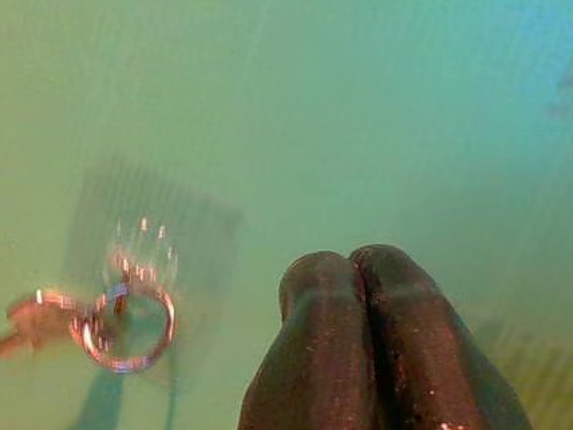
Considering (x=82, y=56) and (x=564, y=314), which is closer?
(x=564, y=314)

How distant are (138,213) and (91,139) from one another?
0.024 metres

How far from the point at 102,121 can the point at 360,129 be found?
70 mm

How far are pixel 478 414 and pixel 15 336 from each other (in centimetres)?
14.1

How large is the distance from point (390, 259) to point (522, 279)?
3.2cm

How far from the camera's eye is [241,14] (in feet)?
0.420

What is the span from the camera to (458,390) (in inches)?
2.40

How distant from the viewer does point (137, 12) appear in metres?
0.140

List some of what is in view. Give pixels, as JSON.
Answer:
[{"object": "clear hook", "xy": [142, 249]}]

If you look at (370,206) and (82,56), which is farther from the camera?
(82,56)

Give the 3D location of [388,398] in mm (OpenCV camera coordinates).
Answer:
(13, 23, 65)

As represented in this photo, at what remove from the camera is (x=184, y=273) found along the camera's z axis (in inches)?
5.35

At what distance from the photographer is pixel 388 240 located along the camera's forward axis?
0.371ft

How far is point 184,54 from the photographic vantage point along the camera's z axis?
0.134 m

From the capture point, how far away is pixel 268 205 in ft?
0.415

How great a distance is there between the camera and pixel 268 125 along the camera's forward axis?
0.413 ft

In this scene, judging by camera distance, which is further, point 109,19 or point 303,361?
point 109,19

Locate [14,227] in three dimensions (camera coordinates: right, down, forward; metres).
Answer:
(-0.077, 0.004, 0.158)
